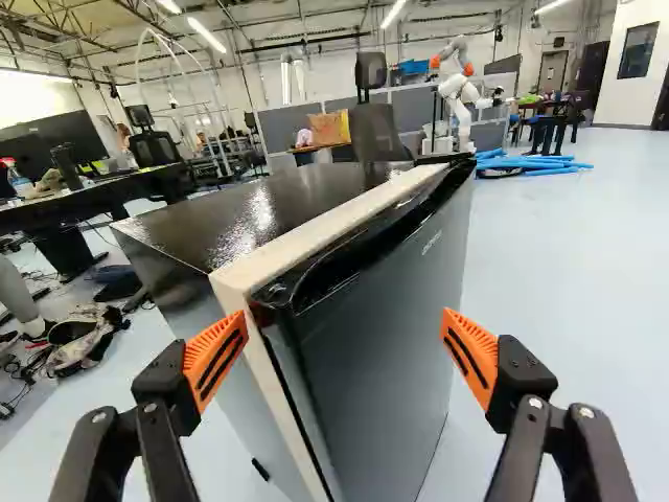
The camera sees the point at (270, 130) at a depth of 308 centimetres.
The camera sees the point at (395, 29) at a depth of 632 centimetres.
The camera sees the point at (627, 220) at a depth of 179 centimetres.
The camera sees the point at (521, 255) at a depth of 156 centimetres.
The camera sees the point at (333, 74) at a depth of 653 centimetres.
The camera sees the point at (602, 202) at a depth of 212 centimetres.
